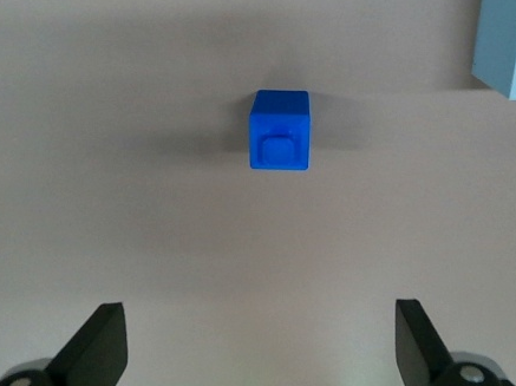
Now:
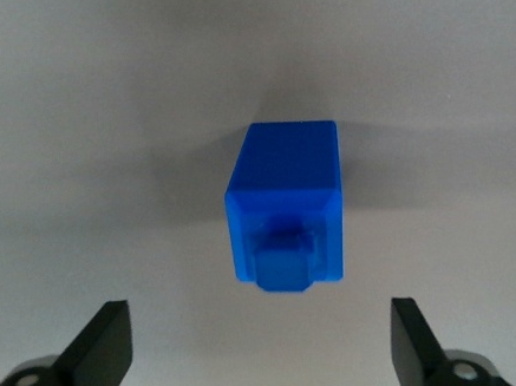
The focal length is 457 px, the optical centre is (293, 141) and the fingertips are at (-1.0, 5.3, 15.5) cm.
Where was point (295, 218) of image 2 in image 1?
[285, 127]
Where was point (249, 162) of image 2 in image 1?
[261, 102]
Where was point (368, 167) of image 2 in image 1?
[326, 120]
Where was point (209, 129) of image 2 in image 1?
[233, 93]
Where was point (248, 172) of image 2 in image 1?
[261, 106]
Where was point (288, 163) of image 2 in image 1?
[282, 105]
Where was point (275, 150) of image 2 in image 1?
[274, 99]
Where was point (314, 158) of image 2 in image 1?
[296, 104]
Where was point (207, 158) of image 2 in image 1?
[230, 112]
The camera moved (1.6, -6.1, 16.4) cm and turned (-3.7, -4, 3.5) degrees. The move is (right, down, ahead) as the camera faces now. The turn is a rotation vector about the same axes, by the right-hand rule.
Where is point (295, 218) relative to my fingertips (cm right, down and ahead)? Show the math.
Same point in image 1: (285, 127)
Lens distortion: small
With the camera's turn undone = (285, 127) rotated by (3.7, 4, -3.5) degrees = (315, 97)
Disparity in y = 97 - 218 = -121 px
Pixels from centre = 97 - 141 = -44 px
Depth = (focal length * move down - pixels from centre * move ahead) / disparity = (457 * (-6.1) - (-44) * 16.4) / (-121) = (-2787.7 - (-721.6)) / (-121) = -2066.1 / (-121) = 17.1 cm
Right of the camera = (x - centre x) * depth / focal length = (295 - 293) * 17.1 / 457 = 0.1 cm
Down from the camera = (y - centre y) * depth / focal length = (218 - 141) * 17.1 / 457 = 2.9 cm
From the fingertips = (right, down, depth) - fingertips = (0.1, 2.9, 17.1) - (-1.0, 5.3, 15.5) = (1.1, -2.4, 1.6) cm
Between the fingers? no
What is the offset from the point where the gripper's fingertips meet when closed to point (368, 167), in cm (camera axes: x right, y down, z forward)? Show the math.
Same point in image 1: (326, 120)
Lens distortion: small
With the camera's turn undone = (326, 120) rotated by (3.7, 4, -3.5) degrees = (356, 87)
Disparity in y = 87 - 167 = -80 px
Pixels from centre = 87 - 141 = -54 px
Depth = (focal length * move down - pixels from centre * move ahead) / disparity = (457 * (-6.1) - (-54) * 16.4) / (-80) = (-2787.7 - (-885.6)) / (-80) = -1902.1 / (-80) = 23.8 cm
Right of the camera = (x - centre x) * depth / focal length = (368 - 293) * 23.8 / 457 = 3.9 cm
Down from the camera = (y - centre y) * depth / focal length = (167 - 141) * 23.8 / 457 = 1.4 cm
From the fingertips = (right, down, depth) - fingertips = (3.9, 1.4, 23.8) - (-1.0, 5.3, 15.5) = (4.9, -3.9, 8.3) cm
Between the fingers? no
